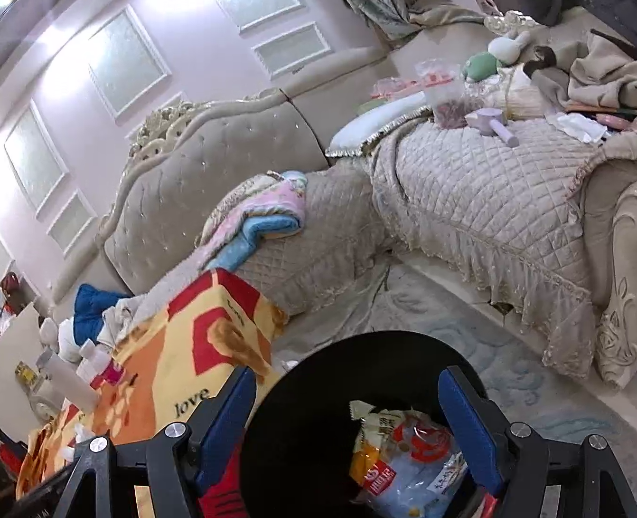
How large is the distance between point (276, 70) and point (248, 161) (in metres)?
0.719

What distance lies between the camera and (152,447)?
60 millimetres

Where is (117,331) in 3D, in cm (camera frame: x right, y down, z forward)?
(-109.1, 34.8, 127.0)

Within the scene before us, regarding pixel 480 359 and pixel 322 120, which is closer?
pixel 480 359

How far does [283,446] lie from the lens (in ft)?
0.773

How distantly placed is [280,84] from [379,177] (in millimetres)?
1108

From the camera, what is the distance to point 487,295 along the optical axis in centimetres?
77.4

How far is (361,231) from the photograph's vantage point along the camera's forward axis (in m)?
1.158

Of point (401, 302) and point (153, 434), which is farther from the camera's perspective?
point (401, 302)

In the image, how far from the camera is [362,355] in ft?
0.859

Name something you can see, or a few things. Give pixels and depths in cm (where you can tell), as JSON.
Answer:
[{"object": "wall panels", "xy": [125, 63]}, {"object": "black bin", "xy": [293, 432], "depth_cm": 24.8}, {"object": "snack wrapper", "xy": [406, 461], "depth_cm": 21.3}]

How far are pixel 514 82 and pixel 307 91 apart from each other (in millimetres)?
1254

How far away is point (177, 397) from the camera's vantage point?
0.974 ft

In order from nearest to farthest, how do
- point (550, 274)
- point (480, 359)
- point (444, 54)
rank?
point (550, 274), point (480, 359), point (444, 54)

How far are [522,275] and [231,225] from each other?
3.102 feet

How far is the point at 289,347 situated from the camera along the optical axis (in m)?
1.091

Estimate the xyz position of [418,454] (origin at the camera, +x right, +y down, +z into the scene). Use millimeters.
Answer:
(89, 175, 211)

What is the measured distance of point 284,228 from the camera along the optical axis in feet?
3.435
